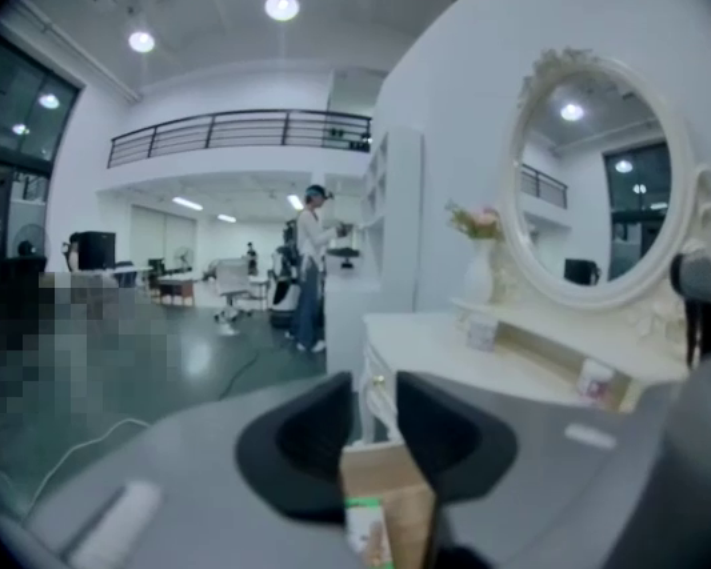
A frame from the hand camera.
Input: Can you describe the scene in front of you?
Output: I'm in a large, bright indoor space with white walls and a balcony above. A dressing table with a mirror and a vase of flowers is on the right, and a person is standing by some shelves further back. My dark gripper jaws are in the foreground, next to a small brown box.
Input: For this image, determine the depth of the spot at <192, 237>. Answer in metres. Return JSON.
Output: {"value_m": 5.23}
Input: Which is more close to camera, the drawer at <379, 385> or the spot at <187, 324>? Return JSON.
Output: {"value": "drawer at <379, 385>"}
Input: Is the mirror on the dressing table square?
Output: No, the mirror on the dressing table is oval.
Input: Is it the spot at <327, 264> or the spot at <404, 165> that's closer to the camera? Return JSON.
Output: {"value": "spot at <404, 165>"}
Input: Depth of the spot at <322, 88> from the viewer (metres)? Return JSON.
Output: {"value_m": 2.94}
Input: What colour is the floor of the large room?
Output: Dark green
